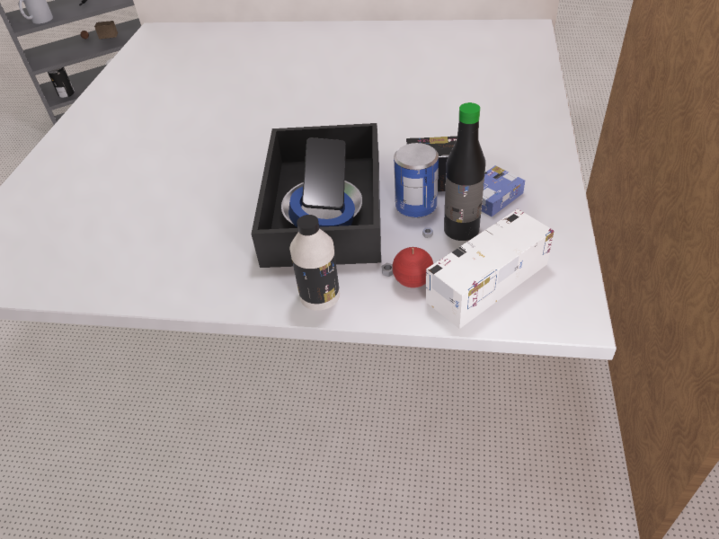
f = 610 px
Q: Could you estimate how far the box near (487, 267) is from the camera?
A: 871 millimeters
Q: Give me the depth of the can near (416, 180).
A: 1005 millimeters
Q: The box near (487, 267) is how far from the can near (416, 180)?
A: 216 millimeters
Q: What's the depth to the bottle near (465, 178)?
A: 928 millimeters
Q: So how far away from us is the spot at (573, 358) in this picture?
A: 1631 millimeters
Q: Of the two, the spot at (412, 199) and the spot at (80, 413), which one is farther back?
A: the spot at (80, 413)
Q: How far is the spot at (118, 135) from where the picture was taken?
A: 1327 millimeters
